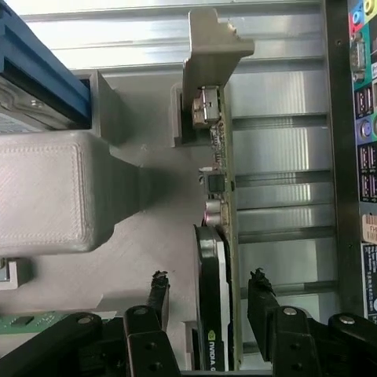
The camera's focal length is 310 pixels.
Relative to the camera, the point at (363,244) sits at a depth of 20.0 centimetres.
The distance from the point at (165,357) to the gpu seen at (218,235) is 7.4 centimetres.
The camera depth at the gpu seen at (218,235) is 14.6 centimetres.
The camera is separated from the point at (50,235) by 6.9 centimetres.
Along the camera's viewing axis, the point at (165,357) is 7.8 centimetres out.
Relative to the camera, the point at (320,40) sits at a depth of 21.5 centimetres.
